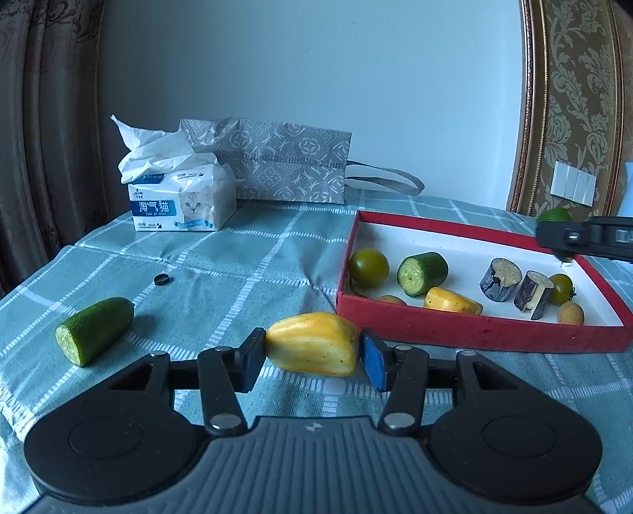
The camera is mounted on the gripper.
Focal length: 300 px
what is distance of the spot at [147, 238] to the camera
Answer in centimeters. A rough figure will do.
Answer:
About 34 centimeters
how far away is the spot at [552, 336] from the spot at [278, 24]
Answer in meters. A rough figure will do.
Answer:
About 0.83 meters
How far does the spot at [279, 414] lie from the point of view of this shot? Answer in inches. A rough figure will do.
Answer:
About 6 inches
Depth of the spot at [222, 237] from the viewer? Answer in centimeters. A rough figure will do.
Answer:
About 35 centimeters
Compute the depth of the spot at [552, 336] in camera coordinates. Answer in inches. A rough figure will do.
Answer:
About 7 inches
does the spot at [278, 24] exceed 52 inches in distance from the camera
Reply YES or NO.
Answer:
NO
